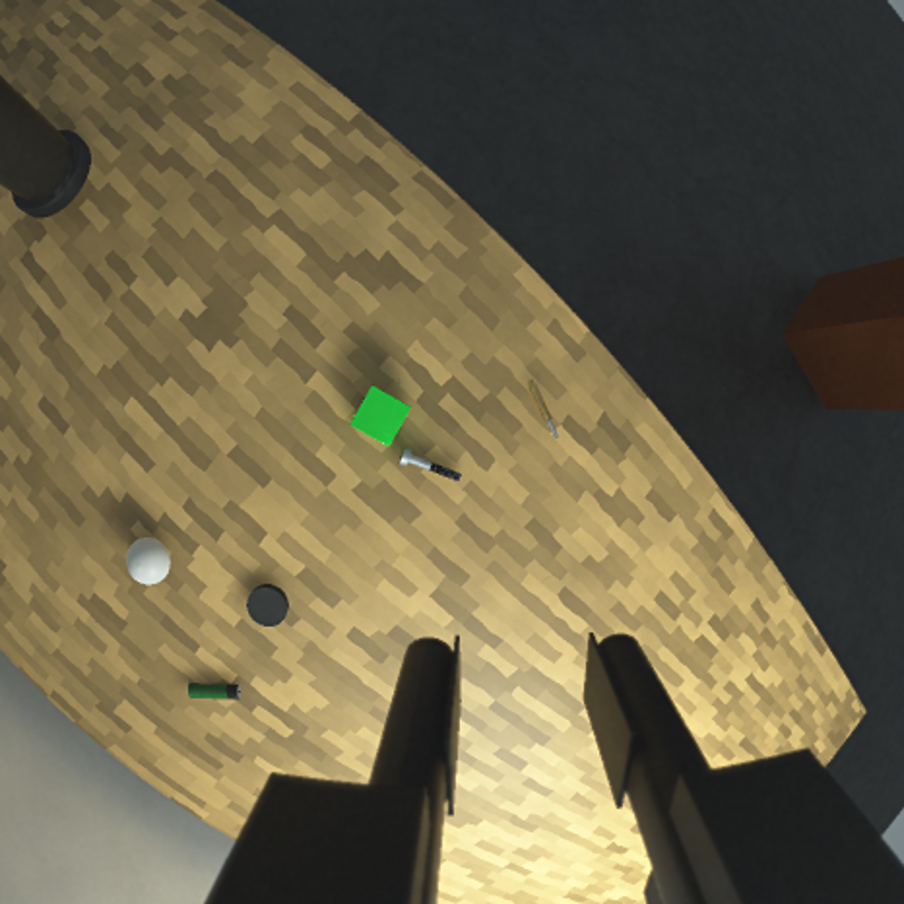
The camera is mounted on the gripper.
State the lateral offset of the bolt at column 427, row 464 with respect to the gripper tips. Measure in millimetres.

My estimate is 55 millimetres left.

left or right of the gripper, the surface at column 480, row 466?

My answer: left.

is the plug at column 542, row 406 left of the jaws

No.

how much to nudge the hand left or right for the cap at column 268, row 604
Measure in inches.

7.5 inches left, more or less.

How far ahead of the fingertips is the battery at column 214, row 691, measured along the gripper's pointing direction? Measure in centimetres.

Something like 24.4 centimetres.

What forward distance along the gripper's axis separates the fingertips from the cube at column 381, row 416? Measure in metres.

0.273 metres in the pointing direction.

